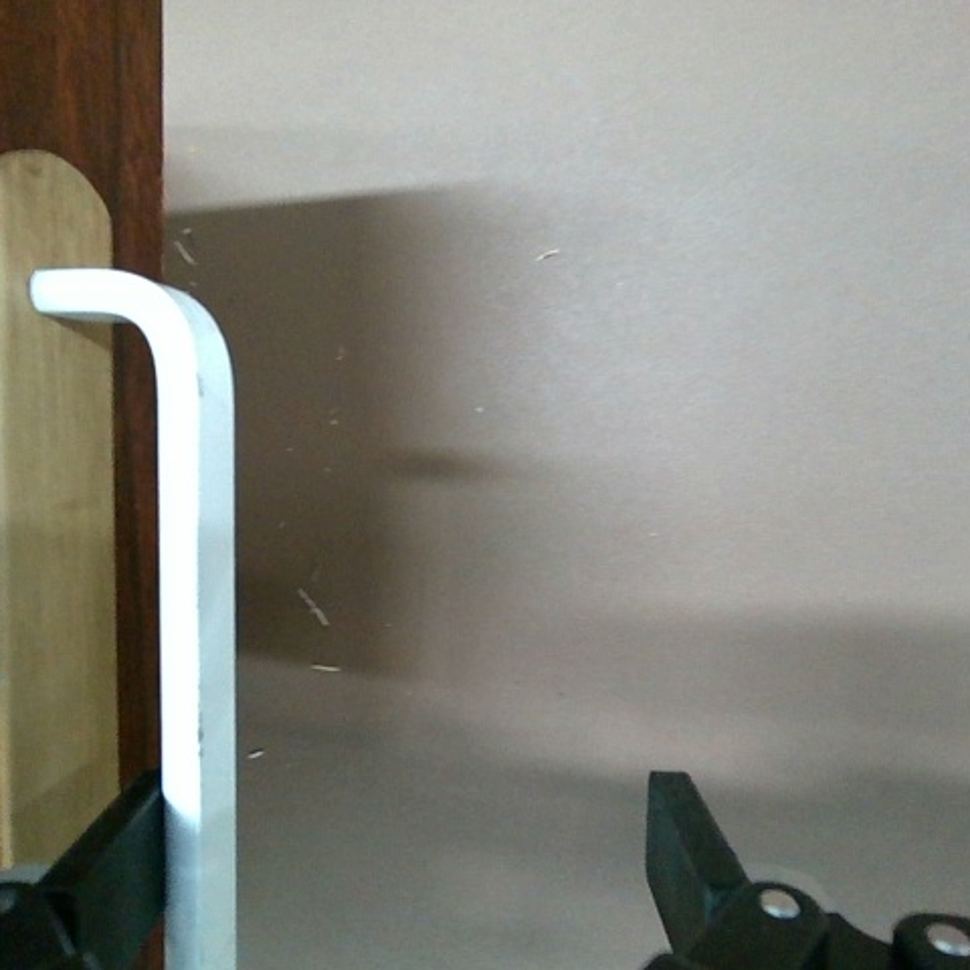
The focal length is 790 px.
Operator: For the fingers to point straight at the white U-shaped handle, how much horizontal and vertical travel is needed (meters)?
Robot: Left 0.035 metres, then up 0.087 metres.
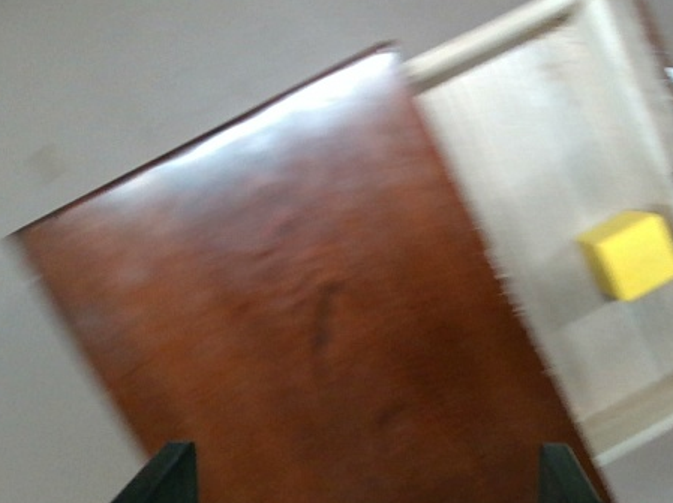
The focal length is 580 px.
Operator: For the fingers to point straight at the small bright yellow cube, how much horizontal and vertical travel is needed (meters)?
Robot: Right 0.174 metres, then up 0.031 metres.
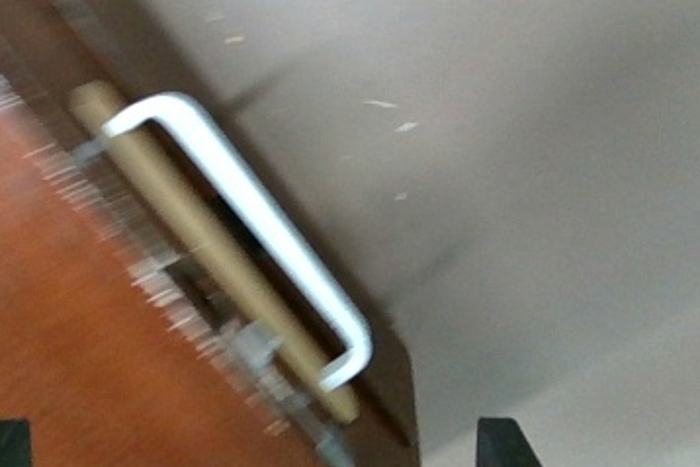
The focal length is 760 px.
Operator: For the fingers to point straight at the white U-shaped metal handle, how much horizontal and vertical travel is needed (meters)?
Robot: Left 0.047 metres, then up 0.064 metres.
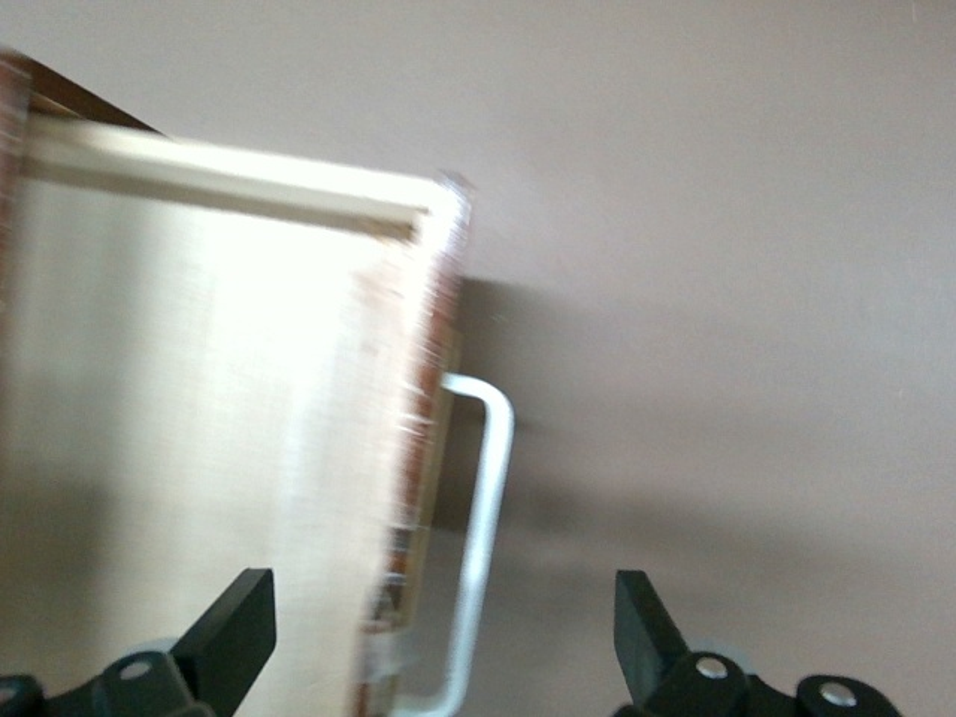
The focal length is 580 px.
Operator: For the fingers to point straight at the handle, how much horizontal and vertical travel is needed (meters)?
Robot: Right 0.019 metres, then up 0.025 metres.
